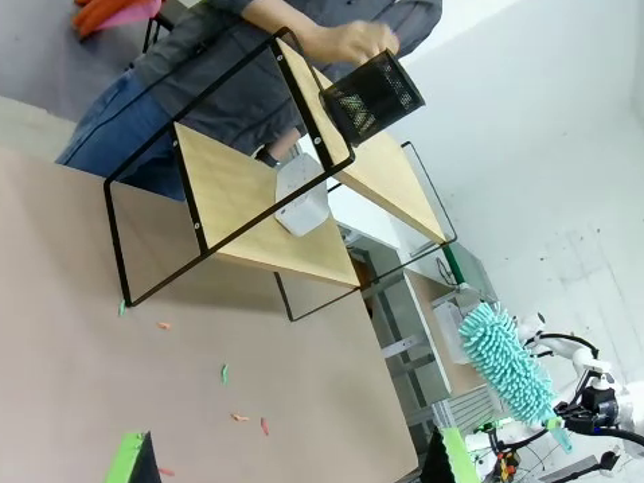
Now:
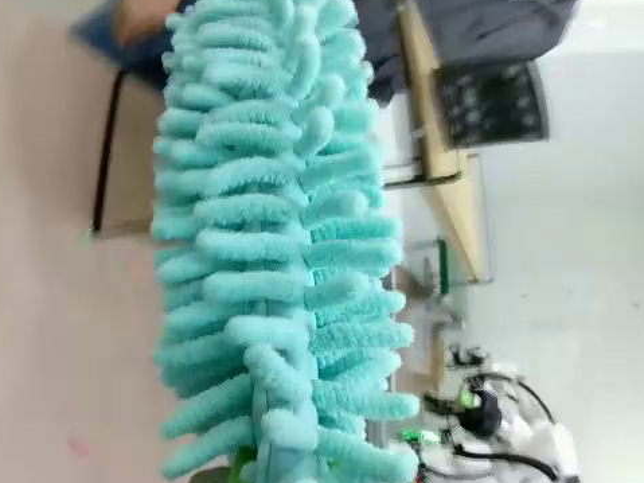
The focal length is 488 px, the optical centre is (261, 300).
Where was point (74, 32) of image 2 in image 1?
[62, 163]
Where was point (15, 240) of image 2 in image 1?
[70, 321]
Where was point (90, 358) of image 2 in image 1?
[153, 398]
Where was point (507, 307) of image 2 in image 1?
[530, 274]
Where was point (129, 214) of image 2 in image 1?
[150, 285]
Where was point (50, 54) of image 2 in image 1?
[50, 184]
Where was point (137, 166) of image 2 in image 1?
[144, 248]
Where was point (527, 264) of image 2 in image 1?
[532, 227]
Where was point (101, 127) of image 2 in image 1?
[106, 226]
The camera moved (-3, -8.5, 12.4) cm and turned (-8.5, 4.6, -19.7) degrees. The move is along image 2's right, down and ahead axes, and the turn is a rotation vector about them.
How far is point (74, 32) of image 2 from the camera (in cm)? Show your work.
Match in image 1: (62, 163)
Lens distortion: too large to triangulate
Depth by eye ≈ 46.7 cm
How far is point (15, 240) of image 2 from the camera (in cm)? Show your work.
Match in image 1: (70, 321)
Lens distortion: too large to triangulate
Depth by eye ≈ 40.4 cm
